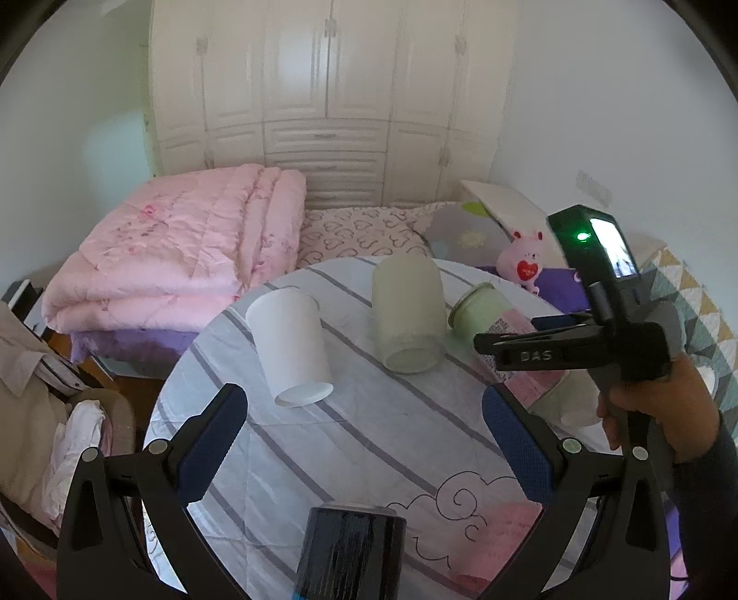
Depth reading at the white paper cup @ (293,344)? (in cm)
21.9 cm

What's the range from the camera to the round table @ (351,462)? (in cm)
20.4 cm

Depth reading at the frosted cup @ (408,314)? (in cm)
24.8 cm

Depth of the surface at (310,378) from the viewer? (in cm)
20.6 cm

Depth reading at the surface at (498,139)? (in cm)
158.0 cm

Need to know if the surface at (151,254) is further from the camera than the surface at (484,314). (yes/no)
yes

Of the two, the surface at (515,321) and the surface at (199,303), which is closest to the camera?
the surface at (515,321)

